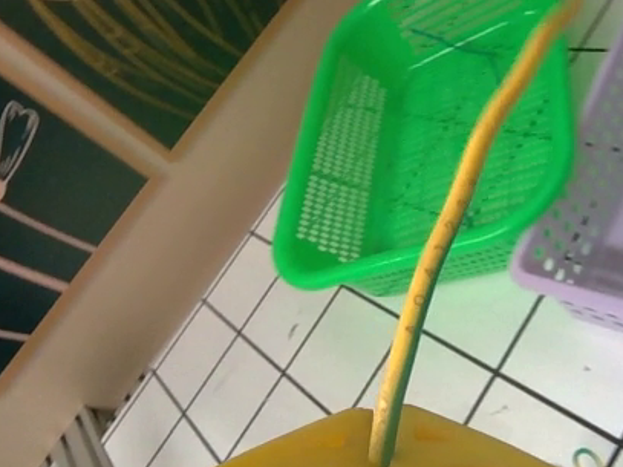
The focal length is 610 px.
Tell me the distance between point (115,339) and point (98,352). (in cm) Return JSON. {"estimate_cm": 2.6}
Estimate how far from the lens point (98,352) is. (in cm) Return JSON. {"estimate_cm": 79.3}
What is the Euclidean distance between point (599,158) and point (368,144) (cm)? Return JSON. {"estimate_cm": 28.1}
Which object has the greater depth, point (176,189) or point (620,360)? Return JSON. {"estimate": "point (176,189)"}
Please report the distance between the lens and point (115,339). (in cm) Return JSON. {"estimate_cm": 79.8}
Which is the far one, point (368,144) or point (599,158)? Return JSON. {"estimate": "point (368,144)"}
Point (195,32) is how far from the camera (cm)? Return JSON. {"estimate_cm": 75.0}
